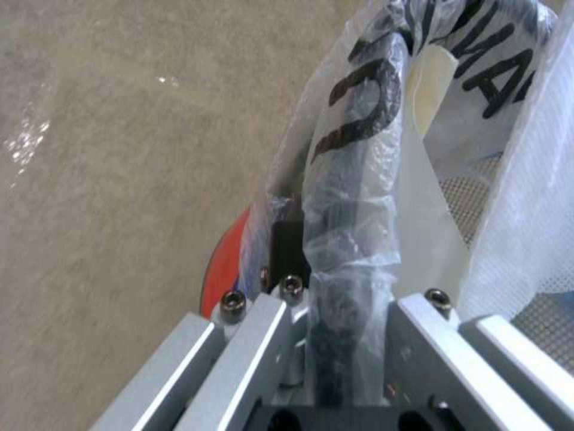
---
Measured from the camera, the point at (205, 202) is 50.1 centimetres away.
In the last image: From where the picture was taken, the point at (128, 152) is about 49.5 centimetres away.
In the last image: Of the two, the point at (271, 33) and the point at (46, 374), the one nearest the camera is the point at (46, 374).
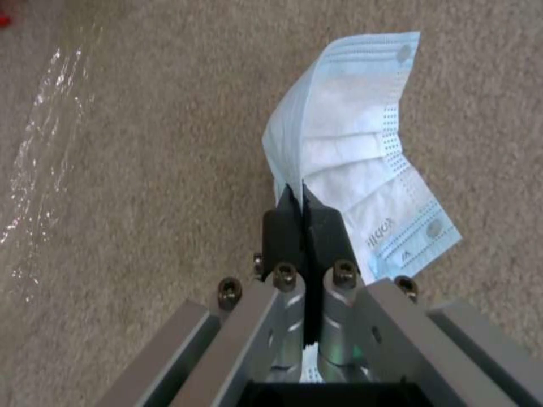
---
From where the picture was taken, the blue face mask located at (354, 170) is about 14.6 centimetres away.
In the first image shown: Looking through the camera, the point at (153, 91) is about 55.6 centimetres away.
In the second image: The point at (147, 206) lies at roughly 15.5 centimetres from the camera.
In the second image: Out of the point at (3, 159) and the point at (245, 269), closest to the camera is the point at (245, 269).
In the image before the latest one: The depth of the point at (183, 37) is 63.0 centimetres.
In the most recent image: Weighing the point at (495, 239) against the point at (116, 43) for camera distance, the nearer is the point at (495, 239).
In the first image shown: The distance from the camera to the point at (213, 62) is 62.7 centimetres.
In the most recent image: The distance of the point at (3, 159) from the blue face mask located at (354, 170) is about 21.0 centimetres.
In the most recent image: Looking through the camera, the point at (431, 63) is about 14.2 centimetres away.
